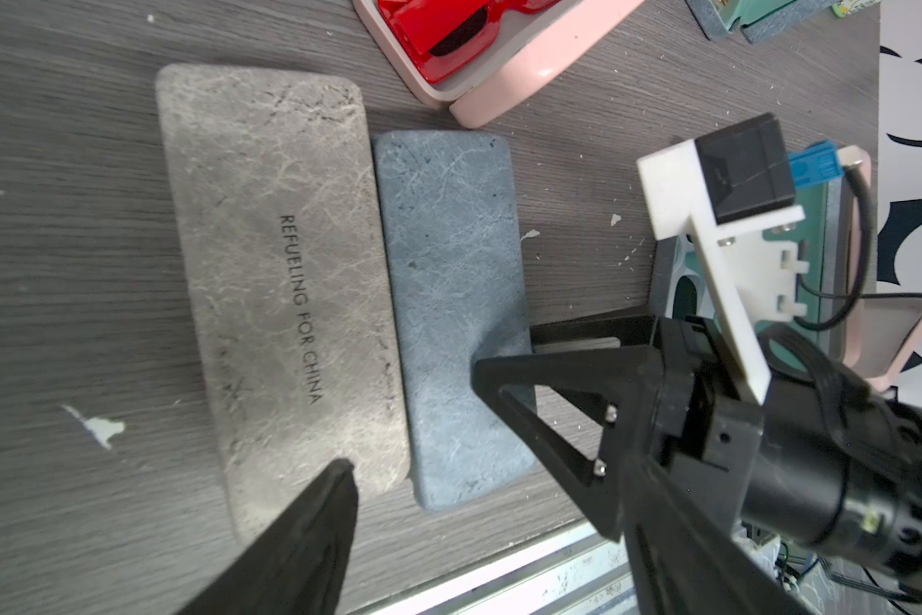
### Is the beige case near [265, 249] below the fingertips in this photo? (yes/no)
no

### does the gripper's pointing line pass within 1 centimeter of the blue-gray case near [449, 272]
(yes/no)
no

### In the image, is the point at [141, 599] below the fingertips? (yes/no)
yes

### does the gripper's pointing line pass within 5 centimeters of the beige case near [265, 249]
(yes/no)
no

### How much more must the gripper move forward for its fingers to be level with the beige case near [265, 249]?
5.4 centimeters

